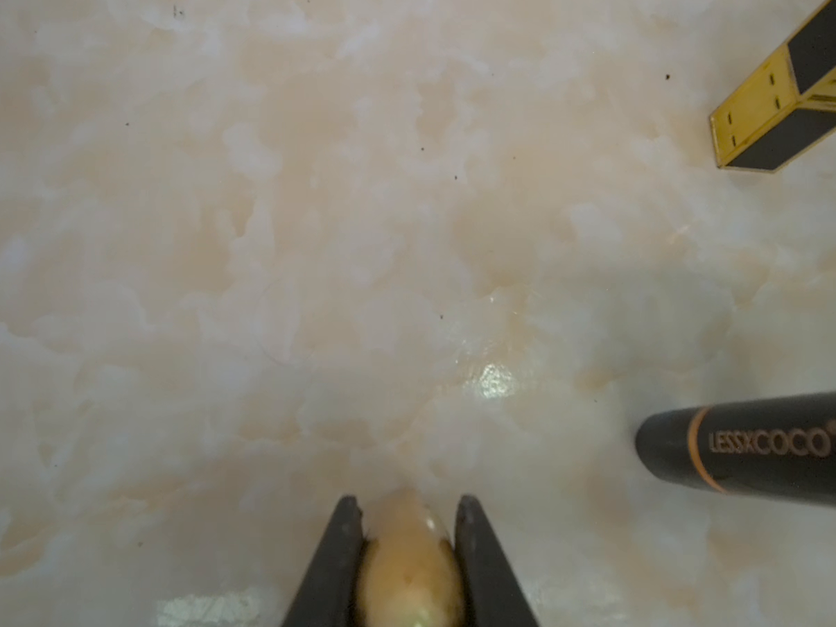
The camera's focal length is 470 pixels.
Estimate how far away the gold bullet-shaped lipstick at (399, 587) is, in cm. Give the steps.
True size ~ 1.6 cm
Edge pixels: (356, 587), (462, 587)
Size in the image = 462 - 356 = 106 px
Distance = focal length * true size / size in the image = 470 * 1.6 / 106 = 7.1 cm
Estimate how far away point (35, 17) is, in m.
0.184
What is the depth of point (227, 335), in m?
0.150
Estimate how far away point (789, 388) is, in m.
0.154
